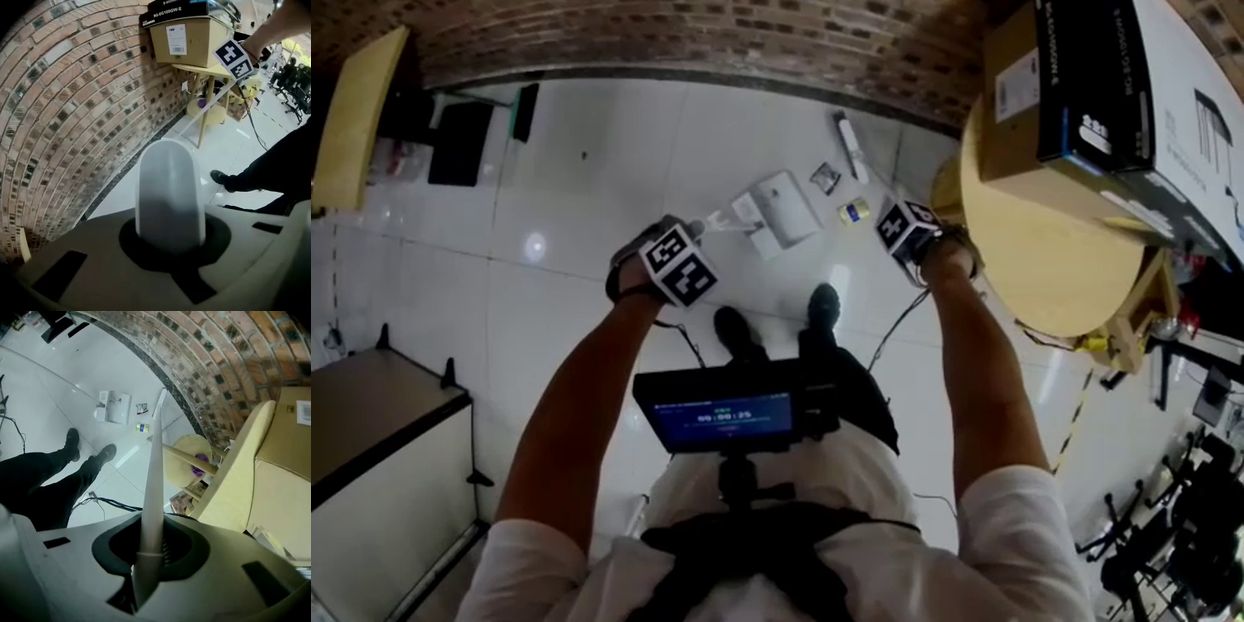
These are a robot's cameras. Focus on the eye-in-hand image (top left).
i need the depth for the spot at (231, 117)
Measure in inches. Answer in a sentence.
Measured from the camera, the spot at (231, 117) is 34.4 inches away.
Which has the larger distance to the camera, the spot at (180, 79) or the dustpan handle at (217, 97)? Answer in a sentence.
Of the spot at (180, 79) and the dustpan handle at (217, 97), the more distant from the viewpoint is the spot at (180, 79).
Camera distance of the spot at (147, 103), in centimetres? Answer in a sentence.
Relative to the camera, the spot at (147, 103) sits at a depth of 63.6 centimetres.
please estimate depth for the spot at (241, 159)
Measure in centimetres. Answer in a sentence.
The distance from the camera to the spot at (241, 159) is 68.7 centimetres.
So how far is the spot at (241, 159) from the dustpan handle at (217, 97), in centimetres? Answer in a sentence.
As the crow flies, the spot at (241, 159) to the dustpan handle at (217, 97) is 78.6 centimetres.
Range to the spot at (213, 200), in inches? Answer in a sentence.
The distance from the camera to the spot at (213, 200) is 25.2 inches.
